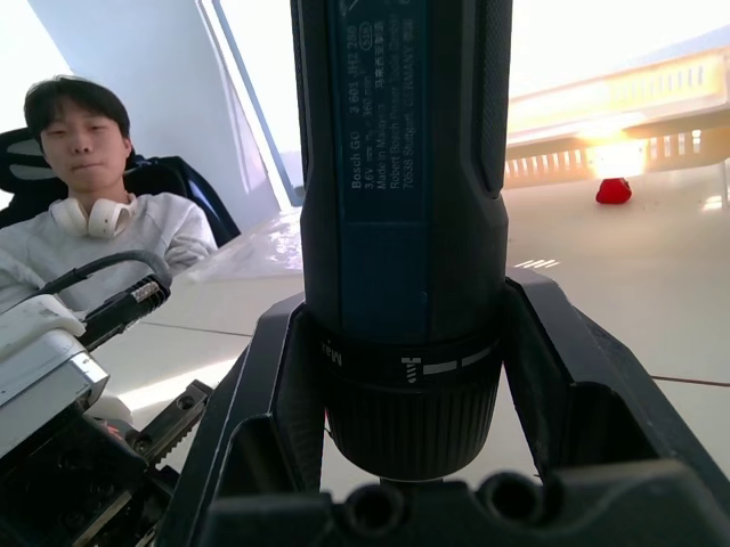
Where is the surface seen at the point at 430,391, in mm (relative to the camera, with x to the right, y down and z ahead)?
(11, 20, 79)

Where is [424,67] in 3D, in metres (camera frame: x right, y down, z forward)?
(0.008, -0.029, 0.061)

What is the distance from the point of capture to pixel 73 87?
0.84 metres

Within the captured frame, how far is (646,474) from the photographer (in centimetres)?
5.5

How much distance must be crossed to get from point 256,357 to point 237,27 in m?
1.13

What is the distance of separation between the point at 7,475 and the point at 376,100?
133mm

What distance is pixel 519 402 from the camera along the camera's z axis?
8.0 centimetres

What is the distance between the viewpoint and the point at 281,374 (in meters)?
0.07

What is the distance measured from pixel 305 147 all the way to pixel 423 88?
2.1cm

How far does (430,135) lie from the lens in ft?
0.21

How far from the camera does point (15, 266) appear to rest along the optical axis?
0.86m

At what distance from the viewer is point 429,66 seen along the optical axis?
2.42 inches

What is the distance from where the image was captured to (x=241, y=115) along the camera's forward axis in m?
1.08

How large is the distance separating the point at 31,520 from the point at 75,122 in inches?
37.31

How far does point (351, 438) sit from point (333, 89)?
0.07 metres

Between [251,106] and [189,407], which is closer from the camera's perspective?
[189,407]

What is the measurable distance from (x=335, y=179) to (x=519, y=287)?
0.127ft

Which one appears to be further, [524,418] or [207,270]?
[207,270]

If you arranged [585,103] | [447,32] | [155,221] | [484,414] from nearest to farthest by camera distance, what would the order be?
1. [447,32]
2. [484,414]
3. [585,103]
4. [155,221]

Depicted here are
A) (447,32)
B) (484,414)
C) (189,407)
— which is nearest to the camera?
(447,32)

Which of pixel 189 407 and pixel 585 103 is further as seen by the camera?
pixel 585 103

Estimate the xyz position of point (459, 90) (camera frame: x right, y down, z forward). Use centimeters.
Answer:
(1.3, -2.7, 6.3)

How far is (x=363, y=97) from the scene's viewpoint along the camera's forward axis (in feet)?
0.21
